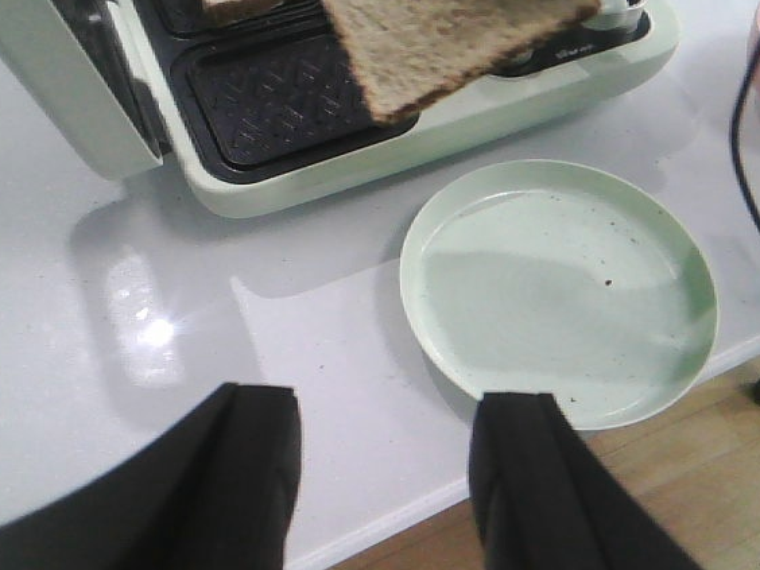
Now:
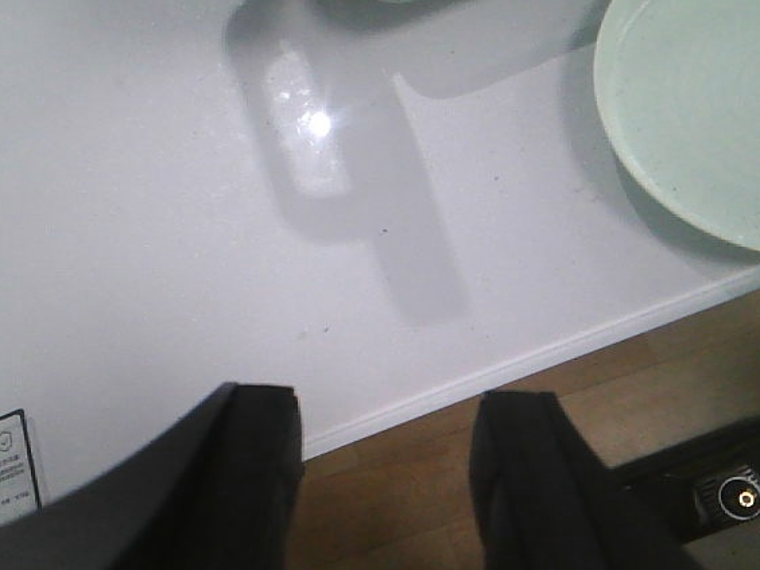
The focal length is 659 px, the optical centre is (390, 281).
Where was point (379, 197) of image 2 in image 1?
[211, 385]
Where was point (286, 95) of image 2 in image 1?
[125, 292]
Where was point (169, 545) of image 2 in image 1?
on the gripper
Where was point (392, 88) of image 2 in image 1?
[229, 288]
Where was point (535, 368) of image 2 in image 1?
[358, 547]
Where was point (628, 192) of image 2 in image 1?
[434, 378]
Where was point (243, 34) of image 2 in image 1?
[89, 238]
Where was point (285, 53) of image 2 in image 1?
[128, 256]
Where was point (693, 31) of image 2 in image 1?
[476, 251]
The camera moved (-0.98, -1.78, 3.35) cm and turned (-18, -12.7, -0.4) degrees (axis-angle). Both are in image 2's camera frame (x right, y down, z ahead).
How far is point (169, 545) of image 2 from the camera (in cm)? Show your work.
In image 1: it moves with the camera, so can't triangulate
Estimated depth: about 7.7 cm
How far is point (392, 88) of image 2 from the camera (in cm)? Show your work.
In image 1: (229, 288)
Lens distortion: small
Corrected for the turn = (229, 288) rotated by (18, 12.7, 0.4) degrees = (376, 76)
Disparity in x = 376 - 392 = -16 px
Pixels from centre = 376 - 390 = -14 px
Depth = (focal length * move right - pixels from centre * move ahead) / disparity = (659 * (-0.98) - (-14) * 3.35) / (-16) = (-645.82 - (-46.9)) / (-16) = -598.92 / (-16) = 37.4 cm
